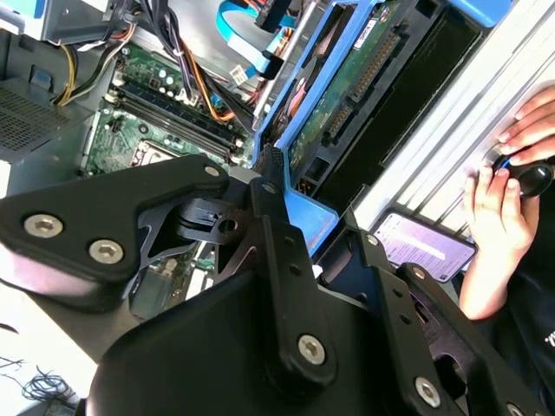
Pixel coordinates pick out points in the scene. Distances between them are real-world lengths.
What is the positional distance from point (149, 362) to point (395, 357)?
49 millimetres

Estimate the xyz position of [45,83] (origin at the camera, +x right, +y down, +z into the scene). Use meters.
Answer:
(-0.260, -0.138, 0.383)

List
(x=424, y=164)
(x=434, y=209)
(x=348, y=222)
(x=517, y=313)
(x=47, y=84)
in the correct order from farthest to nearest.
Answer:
(x=517, y=313), (x=434, y=209), (x=424, y=164), (x=47, y=84), (x=348, y=222)

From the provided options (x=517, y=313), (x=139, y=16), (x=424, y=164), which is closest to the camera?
(x=139, y=16)

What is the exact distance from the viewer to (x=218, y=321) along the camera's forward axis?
0.069 meters

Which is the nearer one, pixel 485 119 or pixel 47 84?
pixel 47 84

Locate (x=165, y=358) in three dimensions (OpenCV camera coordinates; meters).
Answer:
(-0.019, 0.026, 0.057)

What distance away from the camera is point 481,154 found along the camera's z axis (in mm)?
438

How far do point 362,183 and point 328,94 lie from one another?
0.127 ft

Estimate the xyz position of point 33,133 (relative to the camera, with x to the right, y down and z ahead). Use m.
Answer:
(-0.226, -0.067, 0.315)

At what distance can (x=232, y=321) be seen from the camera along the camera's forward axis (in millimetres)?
70

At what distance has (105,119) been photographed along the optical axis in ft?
1.300

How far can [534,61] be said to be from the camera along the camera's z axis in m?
0.384

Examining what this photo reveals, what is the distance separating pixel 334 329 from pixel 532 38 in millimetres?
450

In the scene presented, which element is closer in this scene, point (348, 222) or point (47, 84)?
point (348, 222)

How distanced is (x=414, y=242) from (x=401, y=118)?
40.6cm

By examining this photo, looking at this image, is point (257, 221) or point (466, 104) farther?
point (466, 104)

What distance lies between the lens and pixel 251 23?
0.362 metres

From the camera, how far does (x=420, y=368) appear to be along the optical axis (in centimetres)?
7.2

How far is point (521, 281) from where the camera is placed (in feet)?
1.881

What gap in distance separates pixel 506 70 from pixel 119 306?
47.0 cm

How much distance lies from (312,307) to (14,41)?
451 millimetres

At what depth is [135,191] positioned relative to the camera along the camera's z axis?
84 mm
